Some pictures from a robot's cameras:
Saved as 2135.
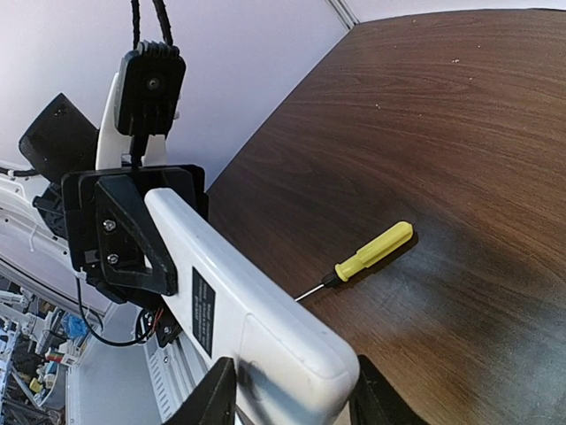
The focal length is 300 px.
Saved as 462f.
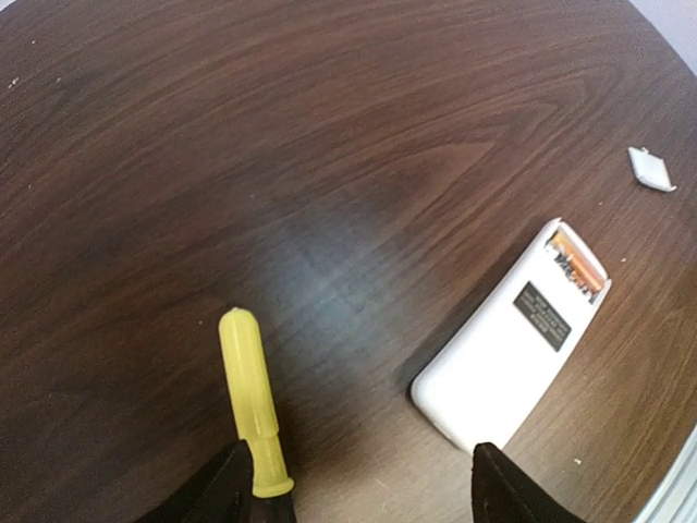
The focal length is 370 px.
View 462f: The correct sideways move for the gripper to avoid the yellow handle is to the right.
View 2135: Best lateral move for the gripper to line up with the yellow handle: right.
